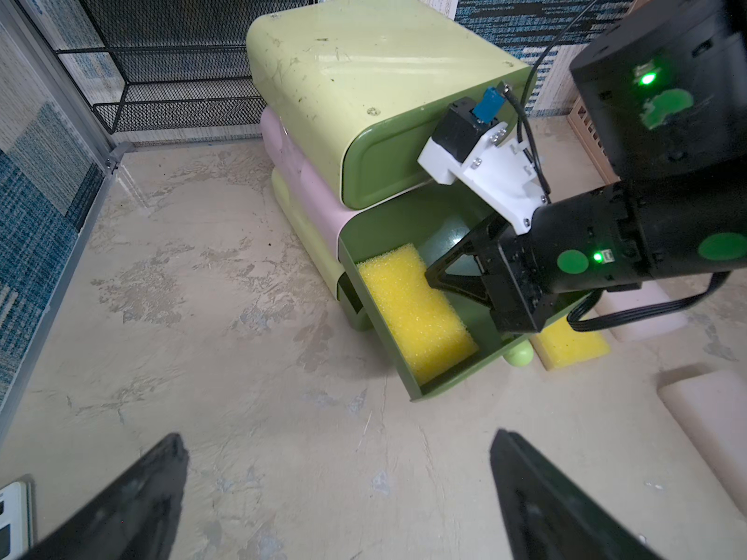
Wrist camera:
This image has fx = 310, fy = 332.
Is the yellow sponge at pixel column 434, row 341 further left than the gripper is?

No

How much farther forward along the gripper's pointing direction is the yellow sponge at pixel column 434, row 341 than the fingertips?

Approximately 157 millimeters

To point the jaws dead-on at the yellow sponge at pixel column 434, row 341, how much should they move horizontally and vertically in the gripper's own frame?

Right: 79 millimeters, then down: 87 millimeters

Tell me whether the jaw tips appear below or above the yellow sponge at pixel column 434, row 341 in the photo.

Below

